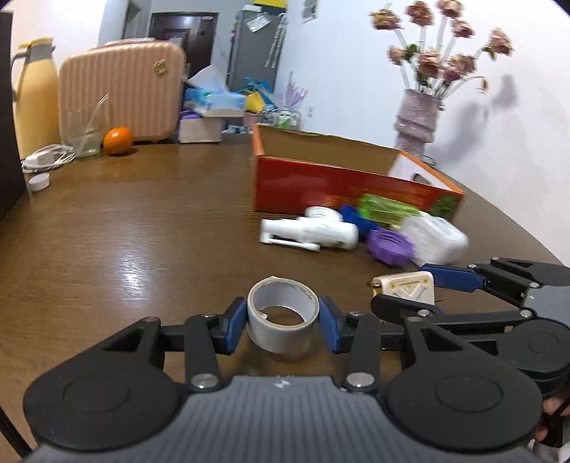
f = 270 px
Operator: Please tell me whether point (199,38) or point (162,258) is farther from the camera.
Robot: Point (199,38)
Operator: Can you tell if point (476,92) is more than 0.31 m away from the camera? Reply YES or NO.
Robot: YES
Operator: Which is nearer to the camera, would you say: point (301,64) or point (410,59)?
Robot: Point (410,59)
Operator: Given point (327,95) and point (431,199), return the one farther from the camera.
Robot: Point (327,95)
